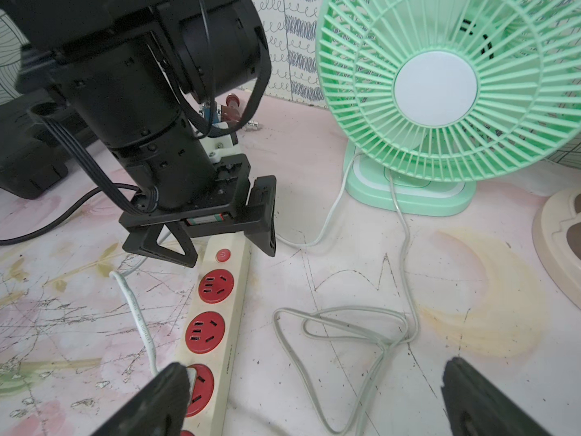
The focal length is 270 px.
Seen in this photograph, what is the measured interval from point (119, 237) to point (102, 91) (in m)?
0.277

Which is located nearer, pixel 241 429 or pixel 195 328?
pixel 241 429

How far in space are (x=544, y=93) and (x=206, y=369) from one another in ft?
1.082

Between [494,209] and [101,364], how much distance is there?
507 mm

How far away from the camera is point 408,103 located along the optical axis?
229mm

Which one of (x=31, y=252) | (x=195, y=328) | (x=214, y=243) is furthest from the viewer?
(x=31, y=252)

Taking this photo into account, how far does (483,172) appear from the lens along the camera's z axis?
9.70 inches

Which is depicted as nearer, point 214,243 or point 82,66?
point 82,66

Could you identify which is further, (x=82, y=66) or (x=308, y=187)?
(x=308, y=187)

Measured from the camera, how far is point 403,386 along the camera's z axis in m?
0.248

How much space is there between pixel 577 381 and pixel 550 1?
0.296 m

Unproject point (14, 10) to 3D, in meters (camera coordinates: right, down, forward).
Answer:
(-0.119, -0.084, 0.129)

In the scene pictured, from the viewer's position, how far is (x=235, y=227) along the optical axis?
0.219 m

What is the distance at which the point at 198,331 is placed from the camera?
274 millimetres

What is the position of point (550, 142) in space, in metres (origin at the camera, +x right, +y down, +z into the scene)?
(0.202, -0.055, 0.197)

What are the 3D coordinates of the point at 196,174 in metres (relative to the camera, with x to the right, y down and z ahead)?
(-0.072, -0.031, 0.220)

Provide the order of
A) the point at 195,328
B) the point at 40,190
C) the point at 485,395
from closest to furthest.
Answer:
1. the point at 485,395
2. the point at 195,328
3. the point at 40,190

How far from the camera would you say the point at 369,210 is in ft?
1.262

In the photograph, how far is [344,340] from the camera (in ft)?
0.915

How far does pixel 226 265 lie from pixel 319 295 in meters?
0.111

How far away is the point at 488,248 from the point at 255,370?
30.9 cm

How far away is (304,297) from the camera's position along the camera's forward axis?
31.4cm

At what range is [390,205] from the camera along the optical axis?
1.212 ft
